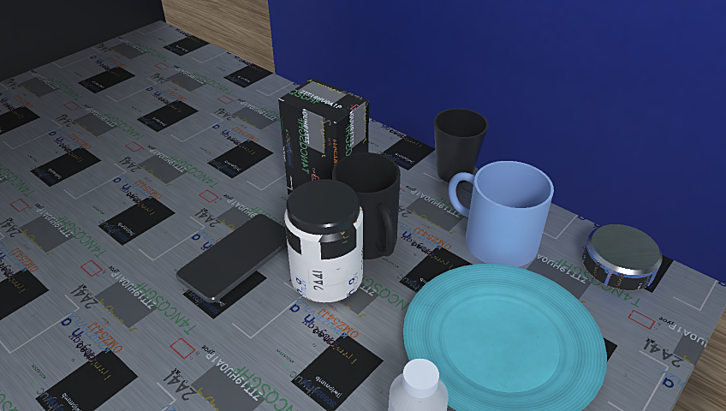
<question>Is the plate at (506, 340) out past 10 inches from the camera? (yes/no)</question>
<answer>Yes.</answer>
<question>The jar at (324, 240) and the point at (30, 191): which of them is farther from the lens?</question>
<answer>The point at (30, 191).</answer>
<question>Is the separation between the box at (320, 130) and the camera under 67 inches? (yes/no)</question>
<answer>Yes.</answer>
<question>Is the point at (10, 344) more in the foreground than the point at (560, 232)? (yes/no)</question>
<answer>Yes.</answer>
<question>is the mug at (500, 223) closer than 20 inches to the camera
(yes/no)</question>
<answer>No.</answer>
